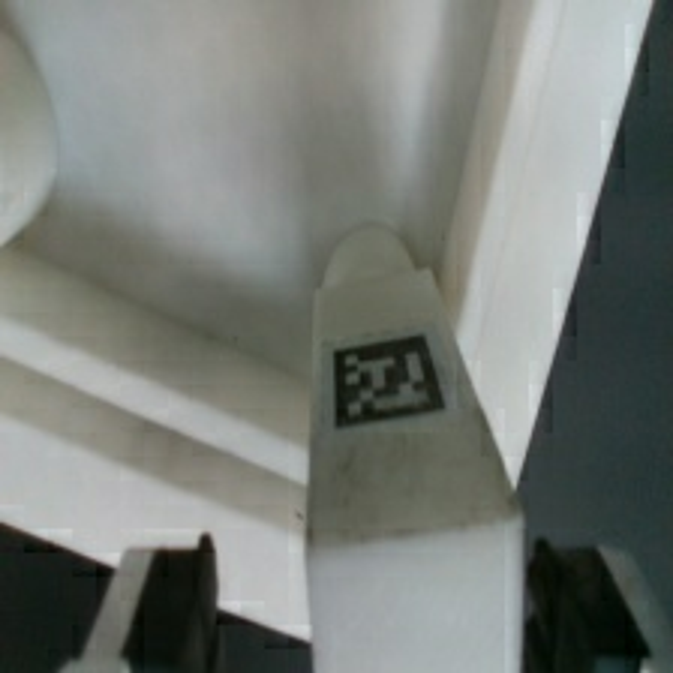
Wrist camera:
sensor-to-point (608, 434) distance - 167 mm
farther from lens, the leg at (401, 452) or point (229, 205) - point (229, 205)
point (473, 470) camera distance - 69 mm
distance from camera to point (551, 232) - 121 mm
farther of point (467, 455) and point (647, 247) - point (647, 247)
point (217, 389) distance from lens - 137 mm
distance the leg at (401, 452) to point (217, 389) - 77 mm
